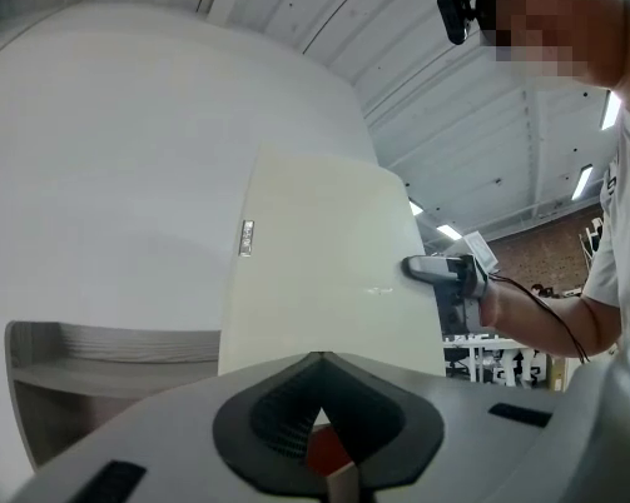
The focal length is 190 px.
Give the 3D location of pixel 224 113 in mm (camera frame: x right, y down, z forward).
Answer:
(-271, -417, 465)

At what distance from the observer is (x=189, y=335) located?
0.291m

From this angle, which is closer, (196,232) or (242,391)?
(242,391)

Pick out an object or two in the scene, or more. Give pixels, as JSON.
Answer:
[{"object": "board", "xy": [318, 274]}]

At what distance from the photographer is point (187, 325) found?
0.292 m

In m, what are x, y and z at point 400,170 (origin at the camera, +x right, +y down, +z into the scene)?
(1.066, -1.022, 2.153)

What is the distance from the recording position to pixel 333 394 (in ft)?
0.292

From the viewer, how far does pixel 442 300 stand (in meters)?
0.249

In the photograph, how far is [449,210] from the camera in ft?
9.929

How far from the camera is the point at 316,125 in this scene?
0.699 metres

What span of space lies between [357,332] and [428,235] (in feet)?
15.387

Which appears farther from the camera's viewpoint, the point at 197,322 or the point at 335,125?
the point at 335,125

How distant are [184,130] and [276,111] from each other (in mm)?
344

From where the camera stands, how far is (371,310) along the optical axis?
7.16 inches

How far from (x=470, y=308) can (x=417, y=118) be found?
198.4cm

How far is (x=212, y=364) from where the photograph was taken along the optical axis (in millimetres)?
311

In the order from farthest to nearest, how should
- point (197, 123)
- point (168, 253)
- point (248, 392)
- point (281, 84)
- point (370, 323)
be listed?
point (281, 84)
point (197, 123)
point (168, 253)
point (370, 323)
point (248, 392)

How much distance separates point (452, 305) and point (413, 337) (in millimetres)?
105
